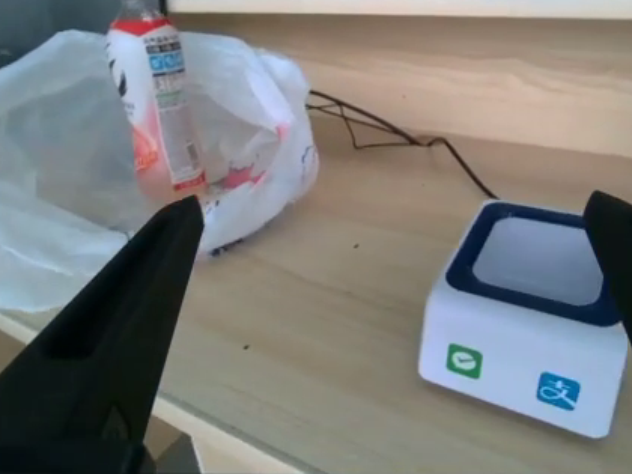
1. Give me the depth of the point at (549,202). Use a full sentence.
Looking through the camera, the point at (549,202) is about 454 millimeters away.
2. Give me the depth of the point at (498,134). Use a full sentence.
Looking through the camera, the point at (498,134) is about 604 millimeters away.
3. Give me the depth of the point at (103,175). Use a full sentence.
Looking through the camera, the point at (103,175) is about 537 millimeters away.
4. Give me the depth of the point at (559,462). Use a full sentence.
Looking through the camera, the point at (559,462) is about 228 millimeters away.
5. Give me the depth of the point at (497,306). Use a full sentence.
Looking through the camera, the point at (497,306) is about 240 millimeters away.
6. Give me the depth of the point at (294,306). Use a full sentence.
Looking through the camera, the point at (294,306) is about 352 millimeters away.
